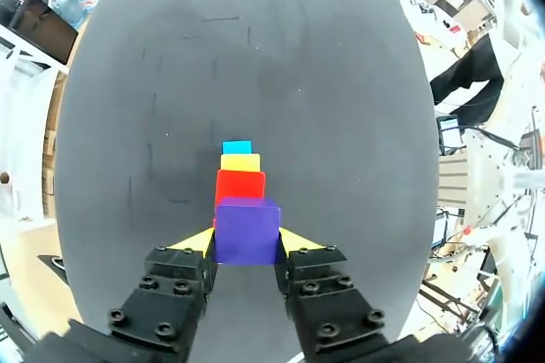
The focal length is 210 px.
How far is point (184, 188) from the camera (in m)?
0.249
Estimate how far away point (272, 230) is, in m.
0.090
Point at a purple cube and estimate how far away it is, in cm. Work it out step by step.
Pixel: (247, 222)
Opposite edges: (215, 231), (278, 231)
Apparent size = 278 − 215 = 63 px
Physical size ≈ 2.9 cm
Distance from the camera = focal length × physical size / apparent size = 210 × 2.9 / 63 = 9.7 cm
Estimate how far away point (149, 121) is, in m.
0.258
